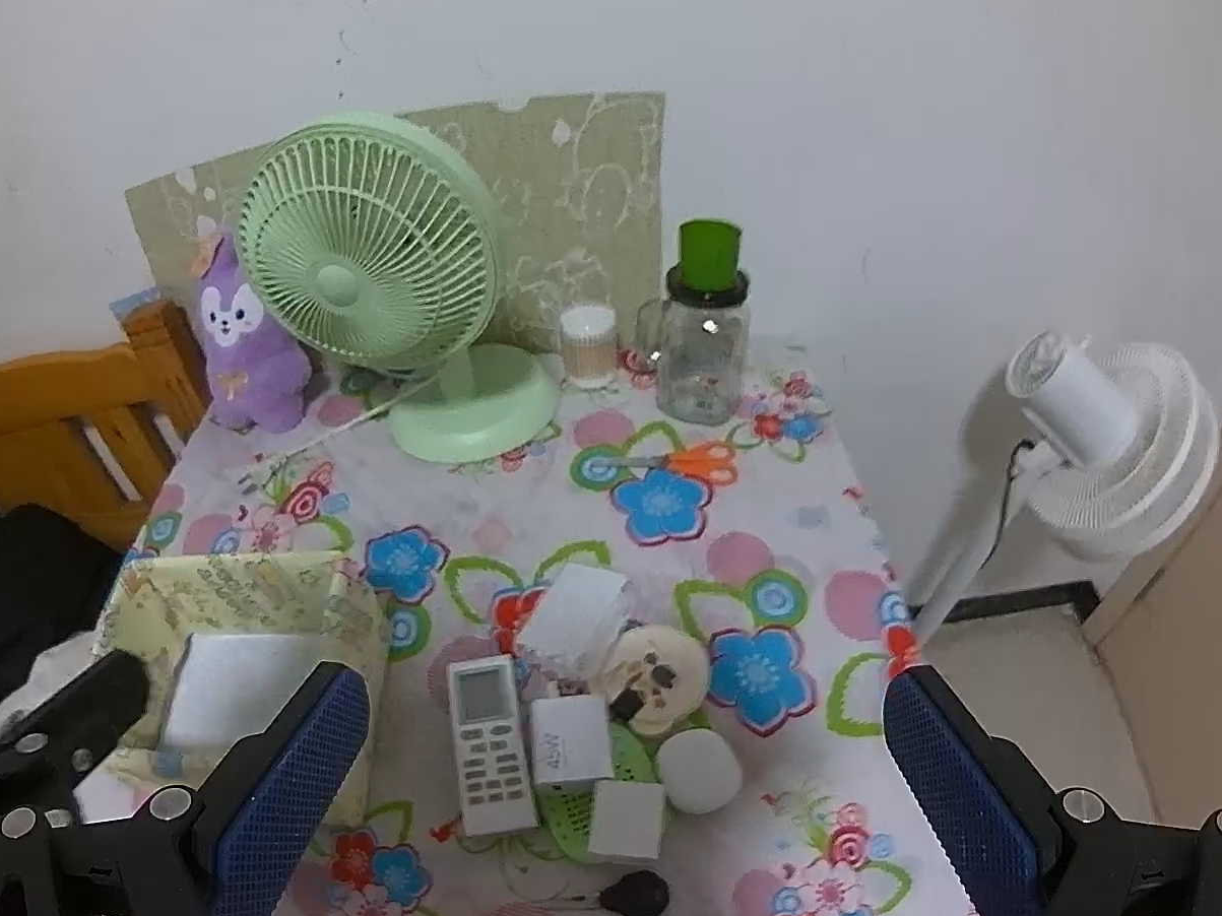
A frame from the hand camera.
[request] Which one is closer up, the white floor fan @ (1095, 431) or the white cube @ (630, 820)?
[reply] I'd say the white cube.
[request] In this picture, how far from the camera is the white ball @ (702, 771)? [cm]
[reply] Roughly 35.2 centimetres.
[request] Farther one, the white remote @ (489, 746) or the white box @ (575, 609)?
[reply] The white box is further.
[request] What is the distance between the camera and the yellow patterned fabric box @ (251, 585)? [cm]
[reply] It's 37.8 centimetres away.
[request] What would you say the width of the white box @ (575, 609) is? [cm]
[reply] I'd estimate 5.9 centimetres.
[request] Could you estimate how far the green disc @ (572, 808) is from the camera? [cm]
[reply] It's roughly 34.3 centimetres from the lens.
